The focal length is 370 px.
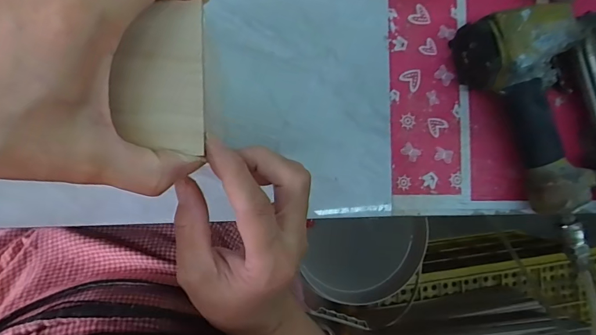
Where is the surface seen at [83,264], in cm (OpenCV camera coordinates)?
(-19.5, 8.9, 35.1)

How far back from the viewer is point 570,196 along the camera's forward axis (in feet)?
1.034

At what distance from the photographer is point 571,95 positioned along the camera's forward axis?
0.357 m

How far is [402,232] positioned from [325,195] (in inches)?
17.15

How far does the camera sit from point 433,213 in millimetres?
353

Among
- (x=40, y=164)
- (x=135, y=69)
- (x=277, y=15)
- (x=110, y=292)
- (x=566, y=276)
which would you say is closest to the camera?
(x=40, y=164)

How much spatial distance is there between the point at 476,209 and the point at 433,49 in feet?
0.548

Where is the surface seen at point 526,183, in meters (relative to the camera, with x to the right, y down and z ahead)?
(0.222, 0.016, 0.346)

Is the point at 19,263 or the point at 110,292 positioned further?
the point at 19,263

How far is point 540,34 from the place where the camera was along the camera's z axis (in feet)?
1.044

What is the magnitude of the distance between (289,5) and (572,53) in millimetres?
279

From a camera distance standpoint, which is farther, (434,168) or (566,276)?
(566,276)

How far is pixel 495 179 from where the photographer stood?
0.363 m

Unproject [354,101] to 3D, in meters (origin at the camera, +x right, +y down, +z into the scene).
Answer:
(0.053, -0.061, 0.345)

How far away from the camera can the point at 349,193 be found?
1.104 feet

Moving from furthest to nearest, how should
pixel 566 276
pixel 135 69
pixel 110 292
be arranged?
1. pixel 566 276
2. pixel 110 292
3. pixel 135 69

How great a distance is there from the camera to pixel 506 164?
1.160 feet

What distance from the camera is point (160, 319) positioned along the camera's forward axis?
299mm

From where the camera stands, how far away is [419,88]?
1.194 ft

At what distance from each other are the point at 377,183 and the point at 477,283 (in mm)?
569

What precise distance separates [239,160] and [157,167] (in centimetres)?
4.4

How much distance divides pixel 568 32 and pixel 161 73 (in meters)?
0.351

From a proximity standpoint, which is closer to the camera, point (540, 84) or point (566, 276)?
point (540, 84)
